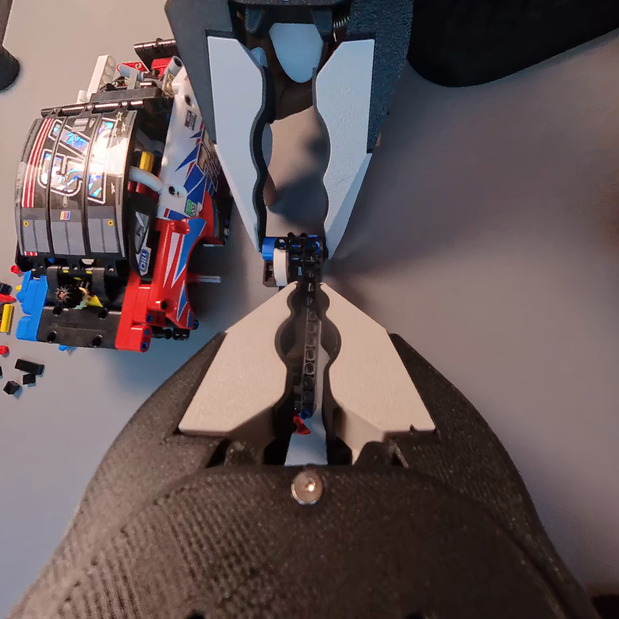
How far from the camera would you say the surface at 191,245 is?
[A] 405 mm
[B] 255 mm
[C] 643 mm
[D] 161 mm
[D] 161 mm
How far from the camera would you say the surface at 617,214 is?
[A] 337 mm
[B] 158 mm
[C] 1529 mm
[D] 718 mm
[B] 158 mm
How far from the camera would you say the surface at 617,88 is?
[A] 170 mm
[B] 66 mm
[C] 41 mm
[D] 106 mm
[A] 170 mm
